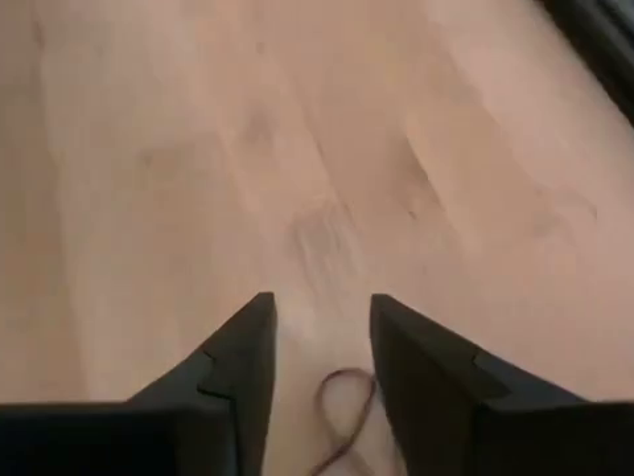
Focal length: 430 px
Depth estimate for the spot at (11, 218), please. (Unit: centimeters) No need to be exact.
22 cm

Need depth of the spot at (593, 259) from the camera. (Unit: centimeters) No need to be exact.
21 cm

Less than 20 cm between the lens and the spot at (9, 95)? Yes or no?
no

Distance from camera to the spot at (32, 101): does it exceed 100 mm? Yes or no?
yes

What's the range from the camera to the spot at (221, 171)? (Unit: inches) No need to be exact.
9 in

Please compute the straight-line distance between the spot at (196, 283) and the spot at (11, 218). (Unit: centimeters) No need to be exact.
12 cm

